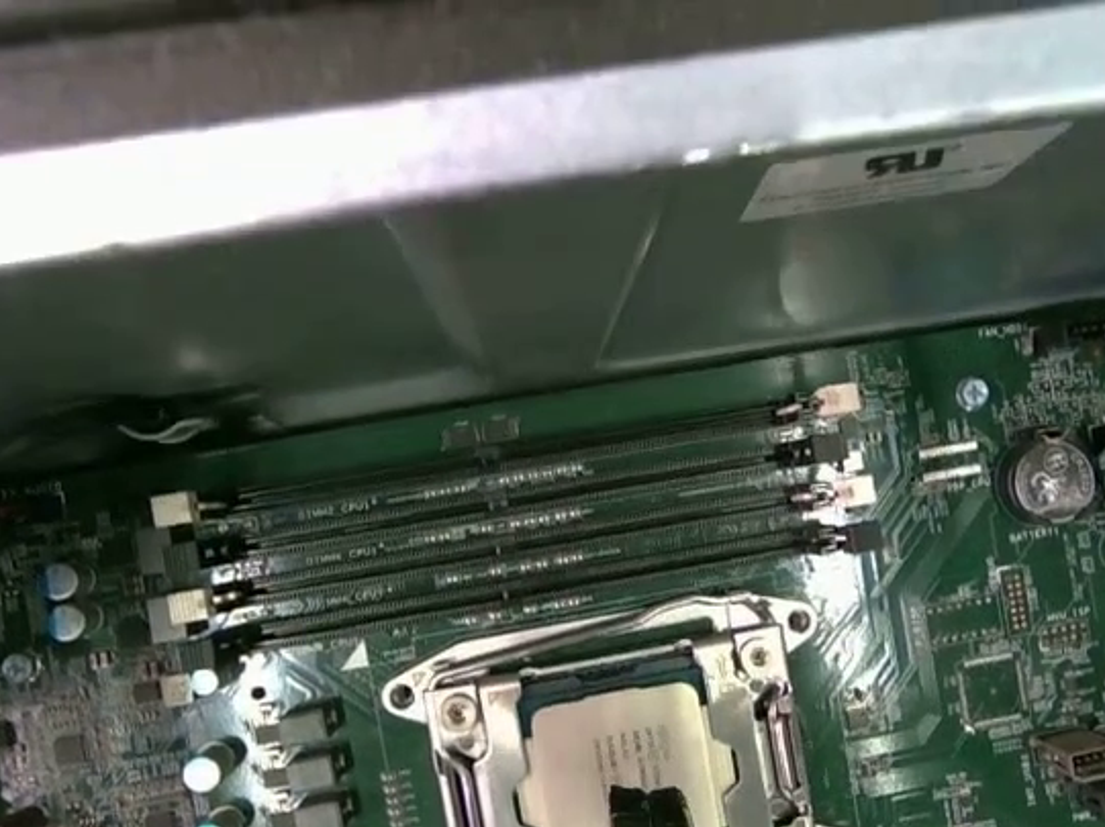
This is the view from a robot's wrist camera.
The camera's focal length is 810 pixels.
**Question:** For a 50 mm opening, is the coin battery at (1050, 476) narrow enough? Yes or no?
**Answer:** Yes.

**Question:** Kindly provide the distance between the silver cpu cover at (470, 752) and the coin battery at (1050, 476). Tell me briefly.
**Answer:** I'd say 151 mm.

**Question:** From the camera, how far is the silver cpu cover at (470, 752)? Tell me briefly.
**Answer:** Roughly 184 mm from the viewpoint.

